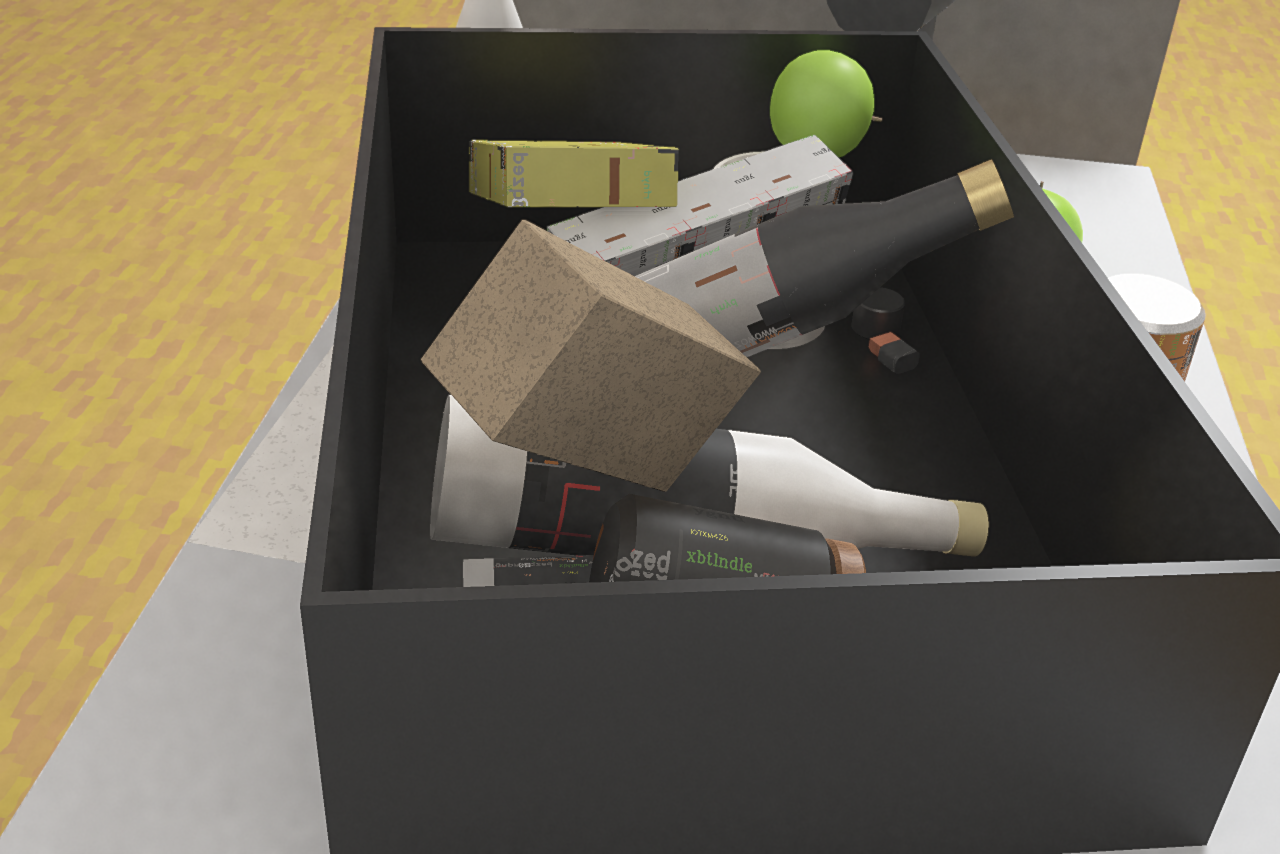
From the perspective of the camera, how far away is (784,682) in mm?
579

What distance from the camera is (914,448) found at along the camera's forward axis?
915 mm

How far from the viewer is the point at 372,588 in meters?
0.785

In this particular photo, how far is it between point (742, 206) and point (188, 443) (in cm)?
152.9

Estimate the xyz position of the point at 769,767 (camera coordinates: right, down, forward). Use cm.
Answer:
(5.5, 14.4, 60.8)

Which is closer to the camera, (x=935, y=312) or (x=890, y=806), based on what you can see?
(x=890, y=806)

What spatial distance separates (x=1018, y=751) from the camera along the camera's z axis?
619mm

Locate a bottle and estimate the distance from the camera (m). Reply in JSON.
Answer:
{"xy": [824, 258], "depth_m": 0.692}

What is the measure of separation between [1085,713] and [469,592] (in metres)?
0.268

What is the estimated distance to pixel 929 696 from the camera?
0.593m

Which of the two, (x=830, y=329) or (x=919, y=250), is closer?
(x=919, y=250)

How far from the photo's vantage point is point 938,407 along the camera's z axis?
95.5cm

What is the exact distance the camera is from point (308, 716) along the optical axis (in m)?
0.711

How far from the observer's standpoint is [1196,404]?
0.667 m

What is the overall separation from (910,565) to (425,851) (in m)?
0.337

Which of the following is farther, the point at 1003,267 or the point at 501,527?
the point at 1003,267

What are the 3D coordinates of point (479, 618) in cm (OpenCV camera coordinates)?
(-6.0, 7.2, 54.2)

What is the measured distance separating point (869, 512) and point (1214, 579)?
0.230m
